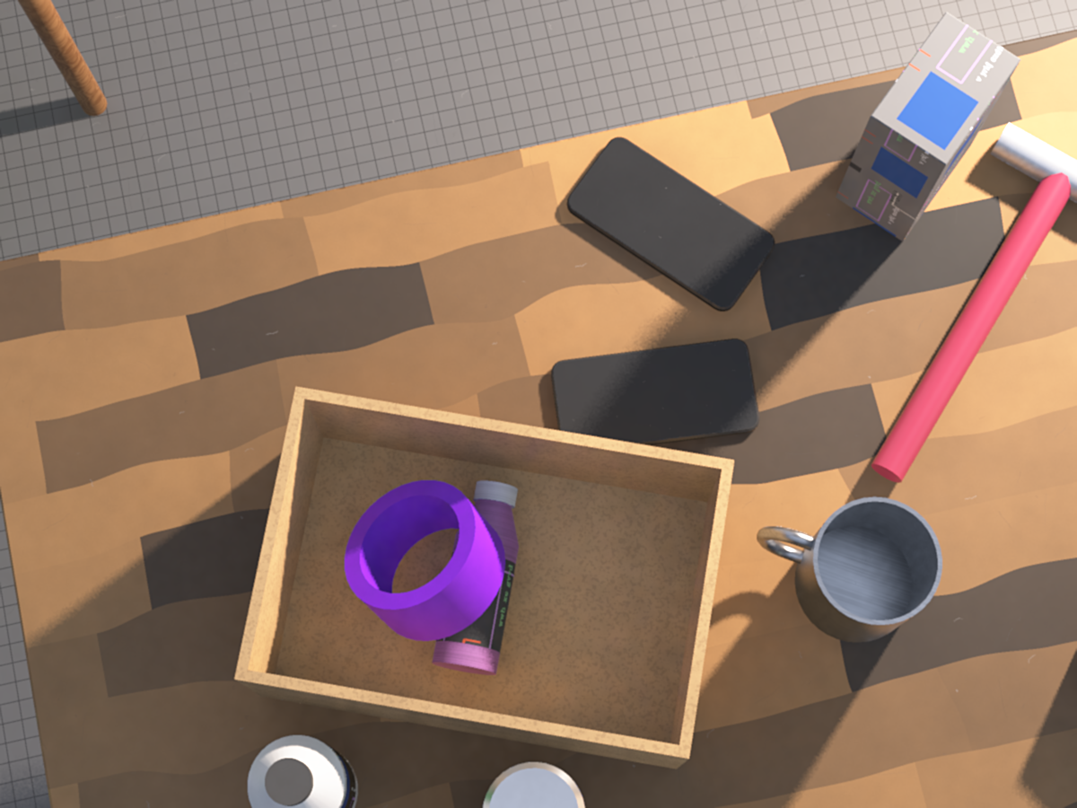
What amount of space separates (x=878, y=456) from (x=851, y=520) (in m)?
0.056

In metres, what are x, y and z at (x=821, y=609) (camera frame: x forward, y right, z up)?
(1.322, 0.195, -0.141)

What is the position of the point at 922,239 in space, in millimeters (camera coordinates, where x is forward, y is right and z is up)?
(1450, 290, 124)

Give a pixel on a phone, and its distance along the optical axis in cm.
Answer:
(670, 223), 144.4 cm

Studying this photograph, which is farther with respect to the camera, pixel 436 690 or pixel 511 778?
pixel 436 690

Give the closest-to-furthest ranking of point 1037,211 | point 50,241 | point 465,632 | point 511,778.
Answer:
point 511,778 → point 465,632 → point 1037,211 → point 50,241

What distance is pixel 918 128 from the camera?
4.263 ft

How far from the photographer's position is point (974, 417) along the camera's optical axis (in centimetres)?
141.6

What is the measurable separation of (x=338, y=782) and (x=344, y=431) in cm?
25.8

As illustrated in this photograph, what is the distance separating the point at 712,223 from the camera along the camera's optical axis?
1.444 m

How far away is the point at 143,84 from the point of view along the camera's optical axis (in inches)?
83.79

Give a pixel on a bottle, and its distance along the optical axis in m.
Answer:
(302,776), 1.224 m

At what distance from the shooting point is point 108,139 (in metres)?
2.113

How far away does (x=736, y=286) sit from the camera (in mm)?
1432

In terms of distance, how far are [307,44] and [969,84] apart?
1015 millimetres

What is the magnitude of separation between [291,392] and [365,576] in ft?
0.596

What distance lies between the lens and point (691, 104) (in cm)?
212.1

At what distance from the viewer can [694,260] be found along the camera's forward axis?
1437 millimetres

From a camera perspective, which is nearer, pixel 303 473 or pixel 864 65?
pixel 303 473
